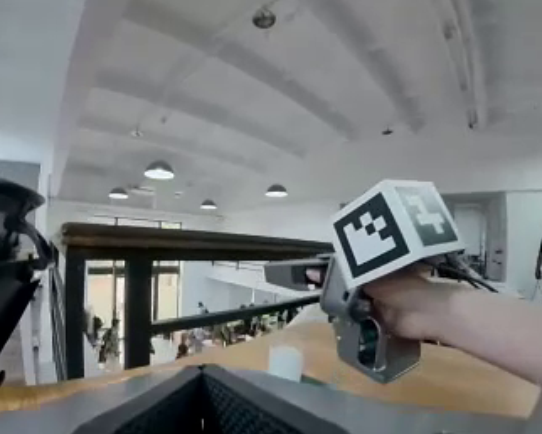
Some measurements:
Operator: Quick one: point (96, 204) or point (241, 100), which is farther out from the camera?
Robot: point (96, 204)
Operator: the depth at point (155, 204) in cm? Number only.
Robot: 756
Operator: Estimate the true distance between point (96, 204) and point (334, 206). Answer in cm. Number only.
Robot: 674
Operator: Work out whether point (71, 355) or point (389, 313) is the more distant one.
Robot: point (71, 355)
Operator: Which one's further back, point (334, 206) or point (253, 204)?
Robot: point (253, 204)
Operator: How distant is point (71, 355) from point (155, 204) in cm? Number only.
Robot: 792
